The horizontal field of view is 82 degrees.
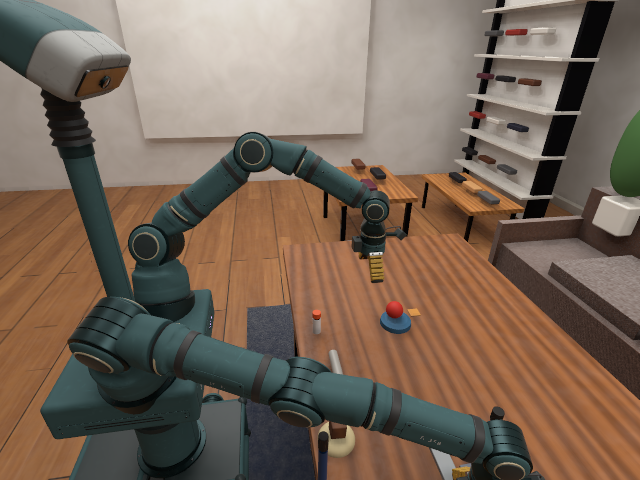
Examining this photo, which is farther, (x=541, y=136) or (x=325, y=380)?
(x=541, y=136)

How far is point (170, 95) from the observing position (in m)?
4.061

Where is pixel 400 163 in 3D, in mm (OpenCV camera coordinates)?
(1100, -1045, 4990)

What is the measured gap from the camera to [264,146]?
885mm

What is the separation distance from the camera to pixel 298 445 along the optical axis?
1616 mm

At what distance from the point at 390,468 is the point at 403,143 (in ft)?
14.939

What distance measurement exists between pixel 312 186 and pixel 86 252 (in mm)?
2545

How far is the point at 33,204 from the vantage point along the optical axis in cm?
400.5

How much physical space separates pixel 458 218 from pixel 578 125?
1.673m

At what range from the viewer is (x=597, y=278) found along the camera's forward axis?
183.4 cm

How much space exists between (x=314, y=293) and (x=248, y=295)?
54.15 inches

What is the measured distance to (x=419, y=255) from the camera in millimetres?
1580

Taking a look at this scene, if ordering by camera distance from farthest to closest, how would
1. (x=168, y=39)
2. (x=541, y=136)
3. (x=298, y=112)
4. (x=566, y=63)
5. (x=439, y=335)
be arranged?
1. (x=298, y=112)
2. (x=168, y=39)
3. (x=541, y=136)
4. (x=566, y=63)
5. (x=439, y=335)

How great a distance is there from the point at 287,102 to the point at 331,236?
1.876m

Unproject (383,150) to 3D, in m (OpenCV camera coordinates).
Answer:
(0.846, -1.192, 4.864)

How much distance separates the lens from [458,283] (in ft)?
4.581

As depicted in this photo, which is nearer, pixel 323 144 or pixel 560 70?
pixel 560 70

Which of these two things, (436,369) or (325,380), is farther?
(436,369)

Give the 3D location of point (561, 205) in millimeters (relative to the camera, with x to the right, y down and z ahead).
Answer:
(2698, -385, 4079)

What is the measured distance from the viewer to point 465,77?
4.591m

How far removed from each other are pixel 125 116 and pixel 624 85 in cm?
512.2

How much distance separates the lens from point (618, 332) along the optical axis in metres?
1.603

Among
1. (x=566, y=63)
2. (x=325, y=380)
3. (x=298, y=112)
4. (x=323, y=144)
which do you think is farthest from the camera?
(x=323, y=144)
